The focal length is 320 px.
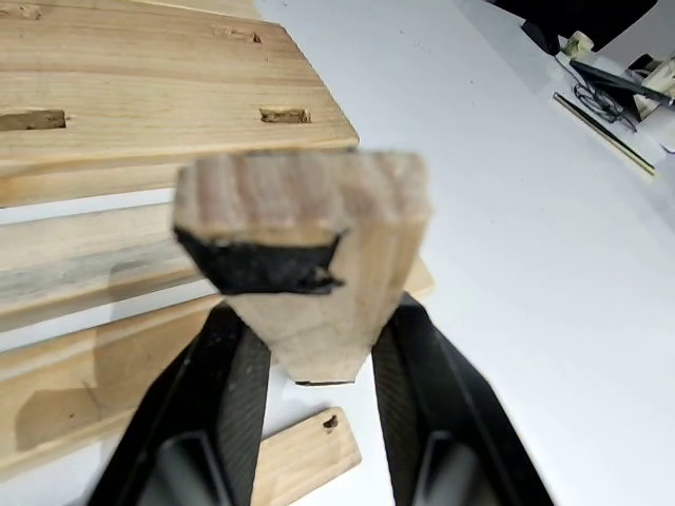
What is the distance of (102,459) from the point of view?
0.109 meters

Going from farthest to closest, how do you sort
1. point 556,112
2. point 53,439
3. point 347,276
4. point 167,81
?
1. point 556,112
2. point 167,81
3. point 53,439
4. point 347,276

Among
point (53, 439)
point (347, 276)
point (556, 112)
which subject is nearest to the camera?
point (347, 276)

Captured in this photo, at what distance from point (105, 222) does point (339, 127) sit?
14.7 centimetres

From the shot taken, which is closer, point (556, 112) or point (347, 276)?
point (347, 276)

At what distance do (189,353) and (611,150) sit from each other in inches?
25.31

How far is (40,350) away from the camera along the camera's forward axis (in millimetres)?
112

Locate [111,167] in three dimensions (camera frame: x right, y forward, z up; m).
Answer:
(-0.097, 0.140, 0.046)

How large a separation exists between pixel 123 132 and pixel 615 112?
80.6 cm

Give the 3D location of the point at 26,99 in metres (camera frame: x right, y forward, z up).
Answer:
(-0.133, 0.135, 0.074)

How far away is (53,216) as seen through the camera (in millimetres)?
131

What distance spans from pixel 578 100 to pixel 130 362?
28.57 inches

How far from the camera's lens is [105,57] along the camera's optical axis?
0.166 meters

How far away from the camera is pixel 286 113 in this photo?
0.654 ft

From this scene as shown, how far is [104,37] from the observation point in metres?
0.174

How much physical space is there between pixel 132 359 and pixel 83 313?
29mm

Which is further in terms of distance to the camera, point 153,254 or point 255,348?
point 153,254

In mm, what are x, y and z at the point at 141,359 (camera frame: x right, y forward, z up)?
(-71, 119, -33)

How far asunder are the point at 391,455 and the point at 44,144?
0.553 feet

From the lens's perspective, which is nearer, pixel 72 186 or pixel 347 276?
pixel 347 276

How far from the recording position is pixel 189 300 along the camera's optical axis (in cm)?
13.8

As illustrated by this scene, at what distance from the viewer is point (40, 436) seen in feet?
0.330

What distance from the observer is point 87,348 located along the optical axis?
0.116 m
